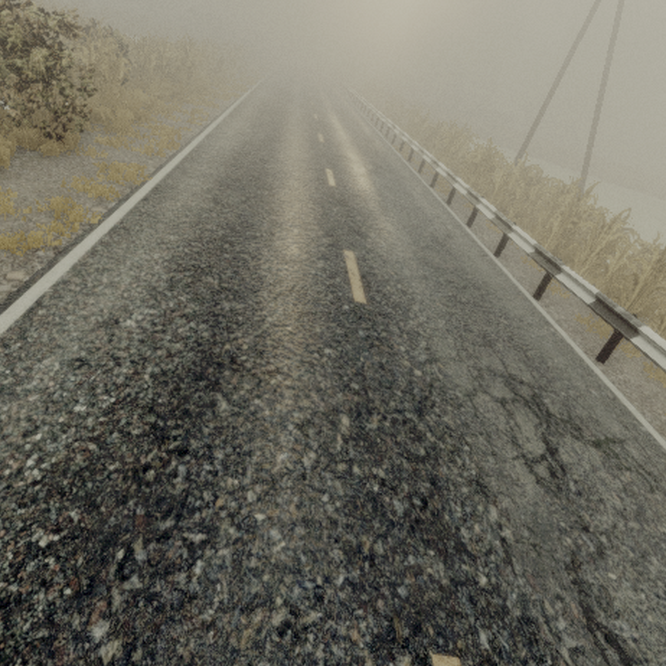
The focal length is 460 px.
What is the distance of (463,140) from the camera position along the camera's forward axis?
19.5 m

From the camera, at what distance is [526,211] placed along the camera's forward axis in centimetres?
1510

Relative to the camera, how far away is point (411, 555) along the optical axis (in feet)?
10.9

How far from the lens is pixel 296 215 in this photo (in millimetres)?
8512

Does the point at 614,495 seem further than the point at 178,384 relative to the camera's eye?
Yes

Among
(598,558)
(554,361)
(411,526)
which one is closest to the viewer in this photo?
(411,526)

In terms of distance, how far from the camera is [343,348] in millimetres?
5196

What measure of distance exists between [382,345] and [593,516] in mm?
2499

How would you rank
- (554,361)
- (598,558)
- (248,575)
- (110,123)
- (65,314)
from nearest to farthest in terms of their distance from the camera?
(248,575), (598,558), (65,314), (554,361), (110,123)

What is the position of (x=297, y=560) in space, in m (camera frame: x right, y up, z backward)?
(-0.23, -1.40, -3.04)

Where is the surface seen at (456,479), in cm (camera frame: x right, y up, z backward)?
(101, -120, -406)

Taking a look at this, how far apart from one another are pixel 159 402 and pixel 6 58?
7994 mm

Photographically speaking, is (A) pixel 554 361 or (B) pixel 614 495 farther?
(A) pixel 554 361

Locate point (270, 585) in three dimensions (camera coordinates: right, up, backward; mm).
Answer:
(-380, -1470, -2855)

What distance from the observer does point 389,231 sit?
9.37m

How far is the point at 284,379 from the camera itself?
14.6 feet

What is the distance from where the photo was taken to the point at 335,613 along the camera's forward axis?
9.34ft

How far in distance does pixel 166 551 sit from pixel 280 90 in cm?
3082

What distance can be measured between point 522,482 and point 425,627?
181 cm

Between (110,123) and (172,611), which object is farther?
(110,123)
